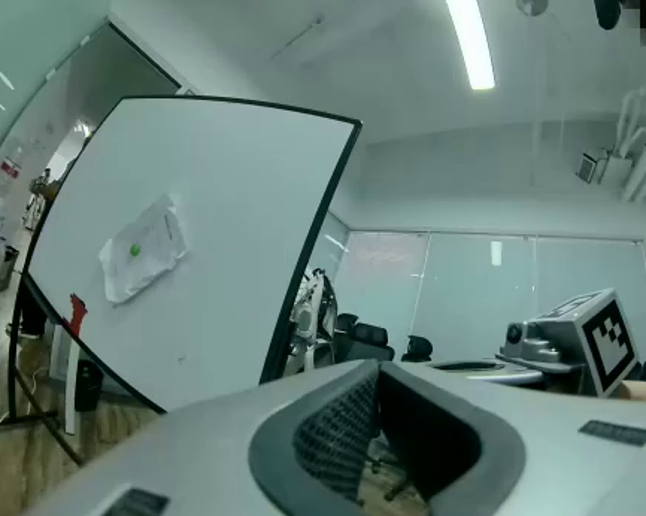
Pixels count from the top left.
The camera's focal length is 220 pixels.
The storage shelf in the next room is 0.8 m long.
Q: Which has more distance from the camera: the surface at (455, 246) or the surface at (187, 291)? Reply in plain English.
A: Between the surface at (187, 291) and the surface at (455, 246), the one lying at greater depth is the surface at (455, 246).
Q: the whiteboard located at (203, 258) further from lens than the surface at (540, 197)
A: no
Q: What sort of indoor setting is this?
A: An office or lab room
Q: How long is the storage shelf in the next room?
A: 0.8 m
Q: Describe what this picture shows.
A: A tilted view of a room with a black-framed whiteboard holding a crumpled white sheet under a green magnet, black chairs behind it, and grey equipment in the foreground.
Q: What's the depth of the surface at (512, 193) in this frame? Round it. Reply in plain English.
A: The camera is separated from the surface at (512, 193) by 1.8 m.
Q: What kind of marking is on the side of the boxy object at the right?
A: A black and white square marker
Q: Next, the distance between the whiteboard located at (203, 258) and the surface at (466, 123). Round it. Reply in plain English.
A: Straight-line distance, the whiteboard located at (203, 258) to the surface at (466, 123): 3.0 m.
